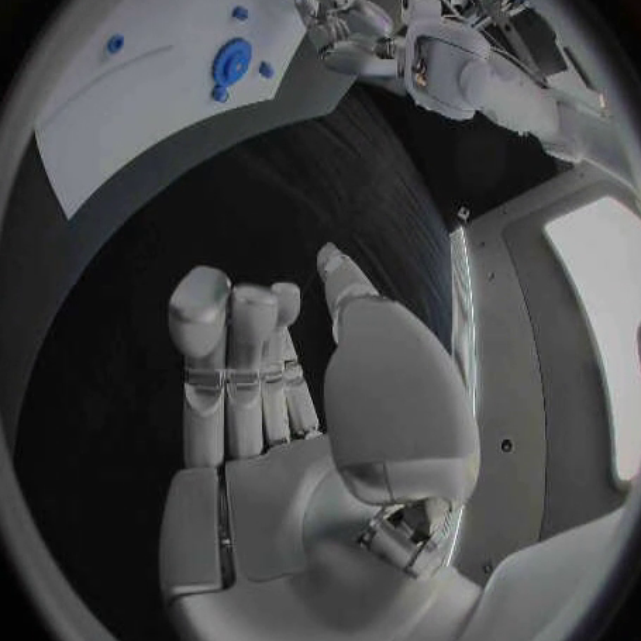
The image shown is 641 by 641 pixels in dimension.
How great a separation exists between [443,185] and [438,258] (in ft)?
4.248

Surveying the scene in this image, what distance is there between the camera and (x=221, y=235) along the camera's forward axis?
22.13 inches

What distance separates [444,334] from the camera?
4.401ft

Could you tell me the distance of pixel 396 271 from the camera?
1110 mm

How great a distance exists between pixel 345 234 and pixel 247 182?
50.0 cm

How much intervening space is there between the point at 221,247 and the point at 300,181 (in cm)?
49.1

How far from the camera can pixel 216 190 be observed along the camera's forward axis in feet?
1.883

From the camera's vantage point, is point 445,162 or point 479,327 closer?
point 479,327

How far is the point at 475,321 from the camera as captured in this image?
1331mm

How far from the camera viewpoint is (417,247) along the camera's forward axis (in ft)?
4.597

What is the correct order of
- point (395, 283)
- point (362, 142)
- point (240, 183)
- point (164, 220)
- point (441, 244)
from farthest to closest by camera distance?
point (441, 244)
point (362, 142)
point (395, 283)
point (240, 183)
point (164, 220)

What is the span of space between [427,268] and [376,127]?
1.486 metres

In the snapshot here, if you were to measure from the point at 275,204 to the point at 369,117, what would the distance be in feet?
6.457

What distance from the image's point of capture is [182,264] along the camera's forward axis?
1.538 feet

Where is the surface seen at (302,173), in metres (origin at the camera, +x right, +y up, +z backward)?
(-0.091, 0.583, -0.837)

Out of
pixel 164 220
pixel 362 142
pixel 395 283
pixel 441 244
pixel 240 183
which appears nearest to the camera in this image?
pixel 164 220

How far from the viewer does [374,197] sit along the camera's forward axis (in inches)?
46.35

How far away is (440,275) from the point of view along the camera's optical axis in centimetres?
157.8

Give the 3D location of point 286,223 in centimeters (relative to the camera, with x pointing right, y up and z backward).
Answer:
(-13.6, 31.6, -72.4)

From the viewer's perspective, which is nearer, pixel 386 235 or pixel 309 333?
pixel 309 333

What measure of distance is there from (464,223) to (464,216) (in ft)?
0.350

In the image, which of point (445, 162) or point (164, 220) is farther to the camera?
point (445, 162)

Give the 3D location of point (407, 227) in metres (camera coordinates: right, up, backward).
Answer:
(0.709, 0.611, -1.384)
